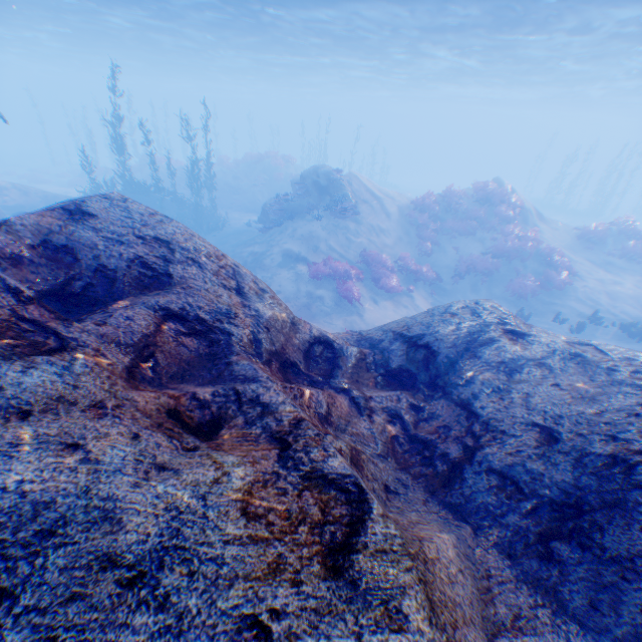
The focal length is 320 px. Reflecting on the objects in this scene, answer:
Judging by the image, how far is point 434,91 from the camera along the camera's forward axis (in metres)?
46.3

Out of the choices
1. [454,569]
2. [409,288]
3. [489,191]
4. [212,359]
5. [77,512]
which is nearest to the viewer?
[77,512]

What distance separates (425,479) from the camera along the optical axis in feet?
13.3

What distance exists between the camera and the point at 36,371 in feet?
8.38

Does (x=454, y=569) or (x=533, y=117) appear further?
(x=533, y=117)

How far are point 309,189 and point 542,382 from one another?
660 inches

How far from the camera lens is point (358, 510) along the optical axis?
2430 mm

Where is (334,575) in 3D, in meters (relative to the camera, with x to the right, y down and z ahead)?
(0.08, 1.56, 1.96)

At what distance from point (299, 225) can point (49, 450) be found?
16579 millimetres

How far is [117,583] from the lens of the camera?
1.67m

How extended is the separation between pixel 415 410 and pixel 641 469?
2615mm

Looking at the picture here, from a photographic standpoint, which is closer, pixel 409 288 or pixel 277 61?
pixel 409 288

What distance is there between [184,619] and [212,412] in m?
1.68

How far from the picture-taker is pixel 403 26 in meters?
20.8

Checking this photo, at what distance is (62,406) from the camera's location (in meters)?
2.50

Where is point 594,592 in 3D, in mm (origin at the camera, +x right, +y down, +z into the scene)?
(2317, 2300, 2721)

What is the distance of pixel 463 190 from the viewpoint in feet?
64.8

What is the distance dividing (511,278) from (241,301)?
16.4m

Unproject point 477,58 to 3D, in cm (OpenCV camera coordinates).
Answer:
(1318, -2203, 2695)

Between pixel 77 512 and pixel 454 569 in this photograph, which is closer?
pixel 77 512

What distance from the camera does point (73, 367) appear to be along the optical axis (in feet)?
9.04

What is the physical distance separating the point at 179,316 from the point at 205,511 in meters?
2.45

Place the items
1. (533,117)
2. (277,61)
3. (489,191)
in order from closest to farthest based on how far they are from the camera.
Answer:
(489,191), (277,61), (533,117)
